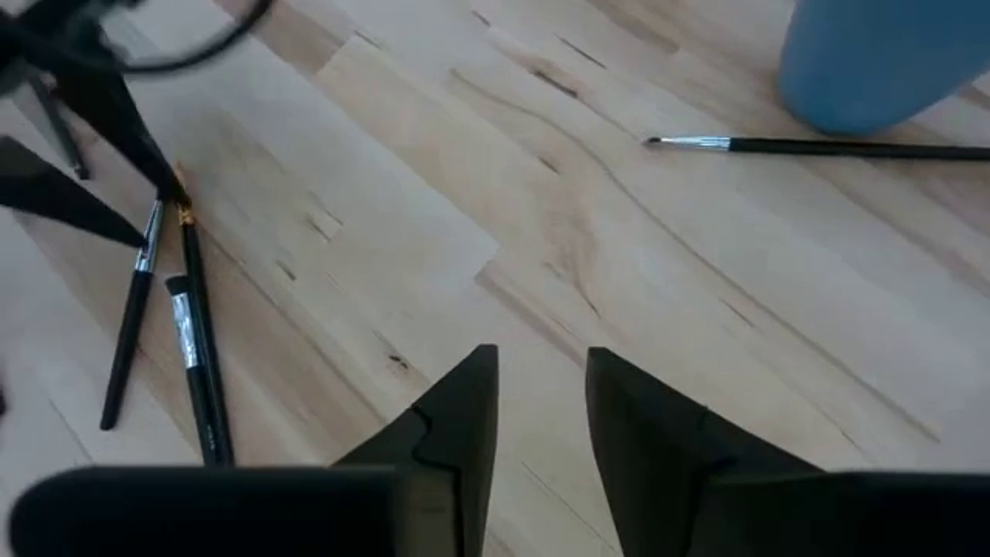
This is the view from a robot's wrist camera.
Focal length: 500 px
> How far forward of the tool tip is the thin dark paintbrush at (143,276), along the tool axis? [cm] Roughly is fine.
15
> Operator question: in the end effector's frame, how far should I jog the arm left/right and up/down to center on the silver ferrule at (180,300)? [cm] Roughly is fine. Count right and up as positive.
(-17, -5)
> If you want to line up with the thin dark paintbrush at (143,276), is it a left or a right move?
left
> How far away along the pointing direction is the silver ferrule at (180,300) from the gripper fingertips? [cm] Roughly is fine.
14
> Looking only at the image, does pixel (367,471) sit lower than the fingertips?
yes
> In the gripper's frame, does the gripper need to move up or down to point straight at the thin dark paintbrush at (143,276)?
down
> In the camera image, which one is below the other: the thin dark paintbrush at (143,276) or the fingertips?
the fingertips
